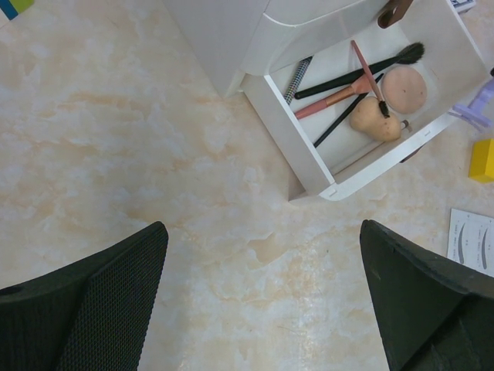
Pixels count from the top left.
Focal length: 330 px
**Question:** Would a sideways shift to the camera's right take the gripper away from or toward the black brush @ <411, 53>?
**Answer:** toward

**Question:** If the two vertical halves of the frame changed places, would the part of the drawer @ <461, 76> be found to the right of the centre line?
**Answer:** no

